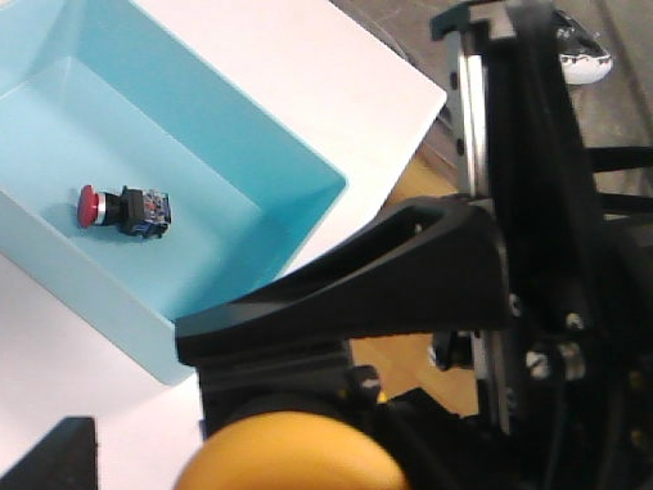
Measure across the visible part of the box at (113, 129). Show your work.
Real size ≈ 24.9 cm
Edge pixels: (10, 257), (183, 44)
Apparent size = √((183 − 10)² + (257 − 44)²) = 274 px
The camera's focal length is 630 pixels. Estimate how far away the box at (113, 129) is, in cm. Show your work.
Depth = focal length × real size ÷ apparent size = 630 × 24.9 ÷ 274 = 57.3 cm
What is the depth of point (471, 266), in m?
0.14
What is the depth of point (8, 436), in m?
0.47
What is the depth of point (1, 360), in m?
0.49
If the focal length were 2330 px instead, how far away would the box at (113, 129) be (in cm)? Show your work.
Depth = focal length × real size ÷ apparent size = 2330 × 24.9 ÷ 274 = 211.7 cm
